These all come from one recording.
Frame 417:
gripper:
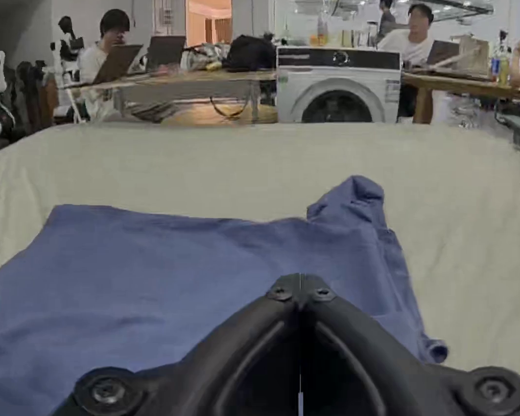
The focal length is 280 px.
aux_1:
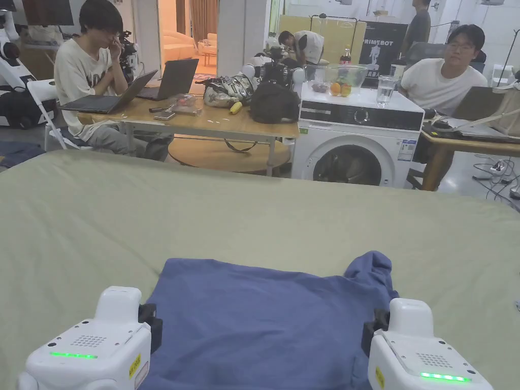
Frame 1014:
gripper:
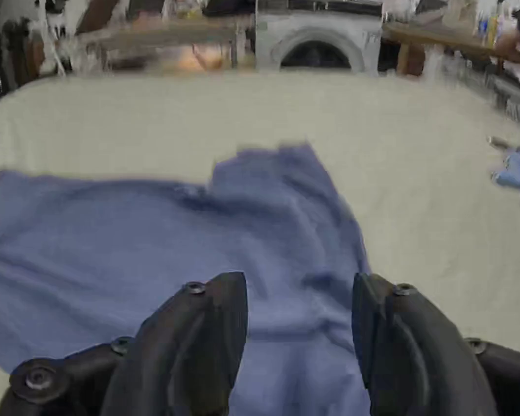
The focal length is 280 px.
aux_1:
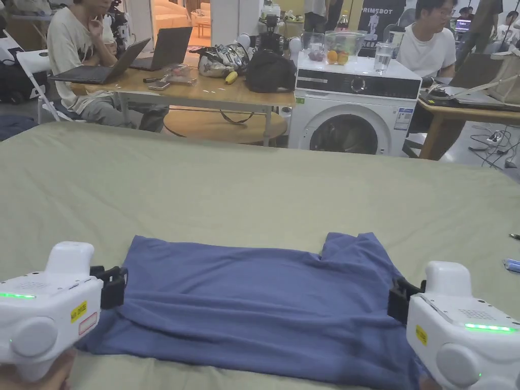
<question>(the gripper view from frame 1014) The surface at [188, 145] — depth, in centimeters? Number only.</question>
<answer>48.3</answer>
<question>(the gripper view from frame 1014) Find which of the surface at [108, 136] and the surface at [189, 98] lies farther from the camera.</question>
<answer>surface at [189, 98]</answer>
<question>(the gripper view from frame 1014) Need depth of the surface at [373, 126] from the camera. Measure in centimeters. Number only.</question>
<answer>52.9</answer>
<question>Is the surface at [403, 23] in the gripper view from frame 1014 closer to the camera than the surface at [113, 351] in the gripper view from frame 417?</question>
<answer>No</answer>
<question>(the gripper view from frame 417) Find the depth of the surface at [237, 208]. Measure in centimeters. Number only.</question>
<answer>47.3</answer>
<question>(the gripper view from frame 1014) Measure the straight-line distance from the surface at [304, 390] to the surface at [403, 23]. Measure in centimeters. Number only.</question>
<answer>137.4</answer>
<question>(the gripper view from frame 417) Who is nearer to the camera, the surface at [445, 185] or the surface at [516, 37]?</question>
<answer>surface at [445, 185]</answer>
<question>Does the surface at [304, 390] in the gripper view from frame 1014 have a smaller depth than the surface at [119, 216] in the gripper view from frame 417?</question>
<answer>Yes</answer>
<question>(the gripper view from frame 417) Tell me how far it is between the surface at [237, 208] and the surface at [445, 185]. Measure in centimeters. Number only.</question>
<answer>41.8</answer>
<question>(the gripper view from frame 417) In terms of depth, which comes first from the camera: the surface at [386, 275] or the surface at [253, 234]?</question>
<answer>surface at [386, 275]</answer>
